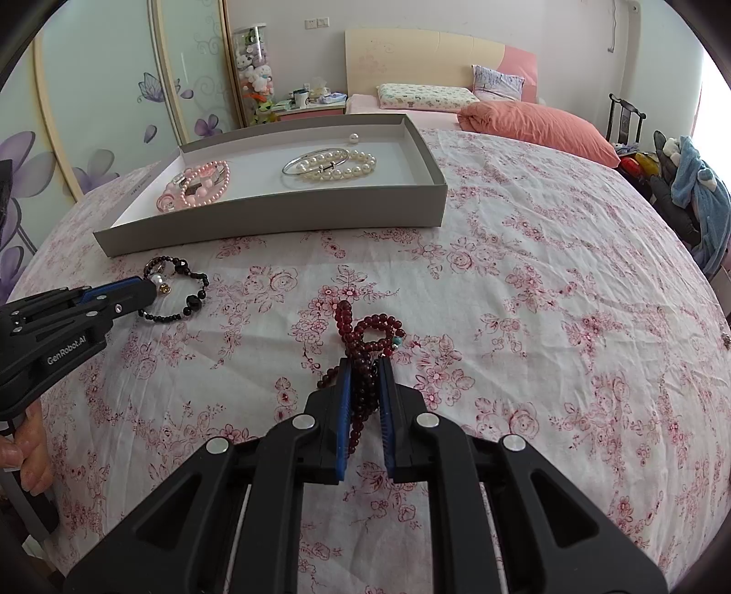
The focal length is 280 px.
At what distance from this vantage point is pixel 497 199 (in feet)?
0.735

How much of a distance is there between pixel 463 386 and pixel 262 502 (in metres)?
0.103

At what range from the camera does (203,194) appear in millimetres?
234

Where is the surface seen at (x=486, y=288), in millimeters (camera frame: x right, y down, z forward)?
(73, -5, 159)

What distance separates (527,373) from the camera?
0.123 m

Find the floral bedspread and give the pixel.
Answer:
(548,283)

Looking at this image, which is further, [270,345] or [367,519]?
[270,345]

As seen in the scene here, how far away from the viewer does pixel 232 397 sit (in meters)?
0.120

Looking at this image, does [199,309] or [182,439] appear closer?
[182,439]

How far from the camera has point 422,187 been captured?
6.61 inches

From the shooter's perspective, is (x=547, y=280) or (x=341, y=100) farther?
(x=341, y=100)

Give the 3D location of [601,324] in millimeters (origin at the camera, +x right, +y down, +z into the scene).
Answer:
(156, 18, 136)

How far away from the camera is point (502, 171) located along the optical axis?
26.4cm

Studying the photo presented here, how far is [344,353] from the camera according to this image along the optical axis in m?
0.135

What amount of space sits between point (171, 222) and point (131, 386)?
0.415 ft

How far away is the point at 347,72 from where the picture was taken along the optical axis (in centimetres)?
154.8

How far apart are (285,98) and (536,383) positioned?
7.742 feet

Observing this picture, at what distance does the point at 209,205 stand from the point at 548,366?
0.235 metres
